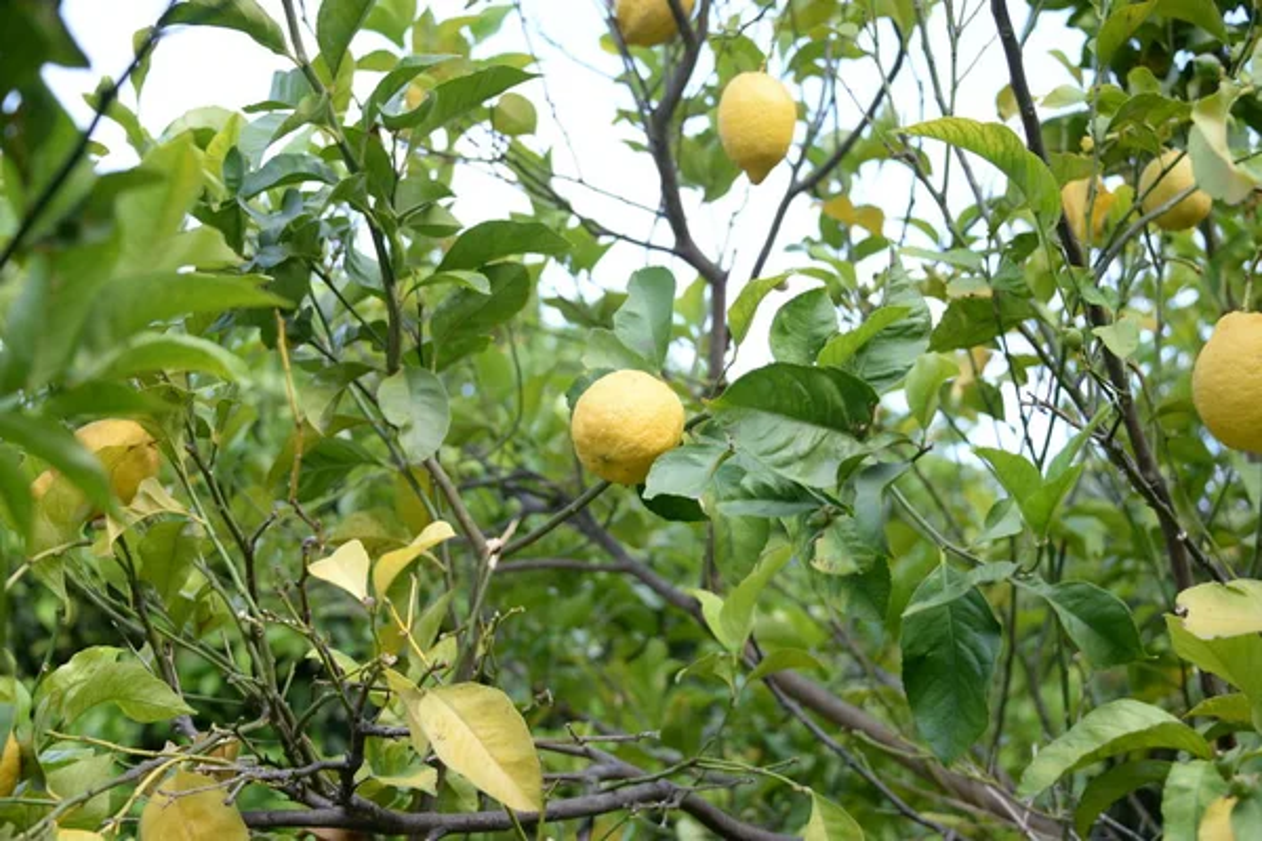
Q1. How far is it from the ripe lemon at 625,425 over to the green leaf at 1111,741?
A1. The Euclidean distance from the ripe lemon at 625,425 to the green leaf at 1111,741 measures 33 centimetres.

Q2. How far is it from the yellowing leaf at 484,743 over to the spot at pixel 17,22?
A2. The Euclidean distance from the yellowing leaf at 484,743 to the spot at pixel 17,22 measures 50 centimetres.

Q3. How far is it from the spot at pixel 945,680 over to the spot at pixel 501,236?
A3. The Euclidean distance from the spot at pixel 945,680 to the spot at pixel 501,236 measures 41 centimetres.

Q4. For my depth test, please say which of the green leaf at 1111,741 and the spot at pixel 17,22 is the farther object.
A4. Between the green leaf at 1111,741 and the spot at pixel 17,22, the one lying at greater depth is the green leaf at 1111,741.

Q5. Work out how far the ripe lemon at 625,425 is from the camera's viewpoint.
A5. The depth of the ripe lemon at 625,425 is 123 centimetres.

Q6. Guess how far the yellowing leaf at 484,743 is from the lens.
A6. Measured from the camera, the yellowing leaf at 484,743 is 111 centimetres away.

